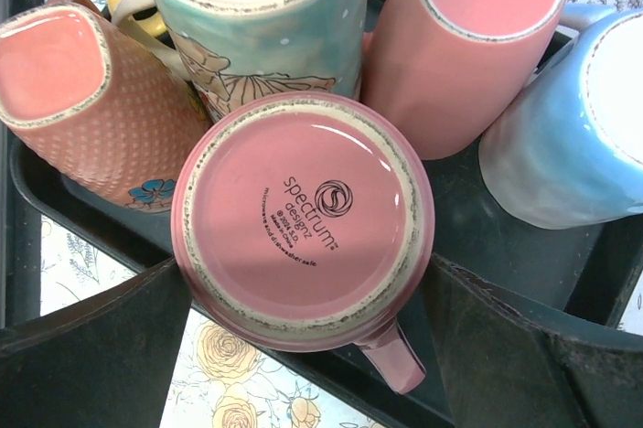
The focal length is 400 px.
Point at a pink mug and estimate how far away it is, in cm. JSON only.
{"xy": [89, 99], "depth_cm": 14.6}
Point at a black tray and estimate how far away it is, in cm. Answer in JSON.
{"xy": [571, 268], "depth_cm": 23.0}
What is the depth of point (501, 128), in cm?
20.7
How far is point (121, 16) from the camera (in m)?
0.189
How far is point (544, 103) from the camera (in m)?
0.170
